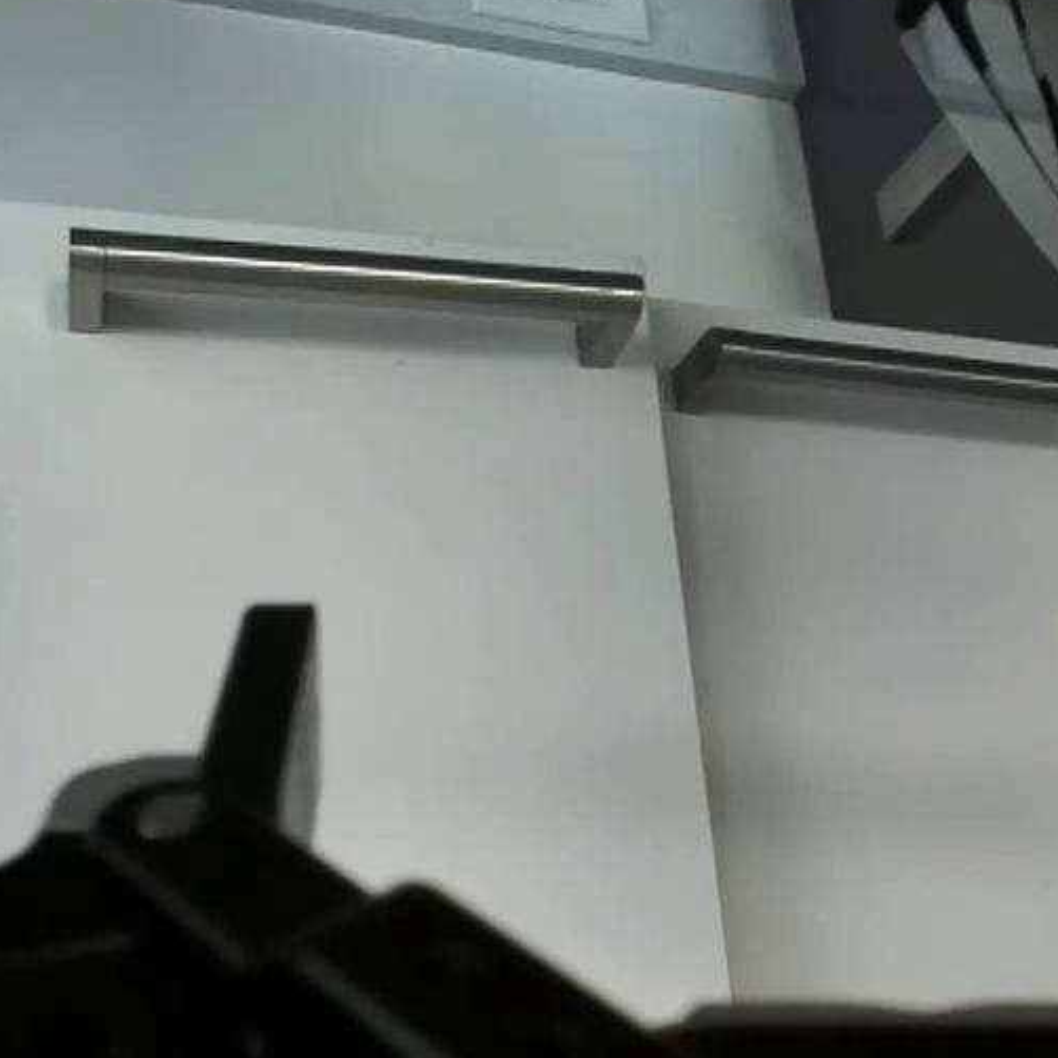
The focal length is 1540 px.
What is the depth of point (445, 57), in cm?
100.0
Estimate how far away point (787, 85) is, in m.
1.07
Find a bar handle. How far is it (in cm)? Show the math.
Position in the image: (121, 262)
Endpoints: (69, 280), (639, 318)
Apparent size = sqrt((639 - 69)**2 + (318 - 280)**2) = 571 px
Real size ~ 18.7 cm
Depth = focal length * real size / apparent size = 1540 * 18.7 / 571 = 50.4 cm
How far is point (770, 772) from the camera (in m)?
0.48
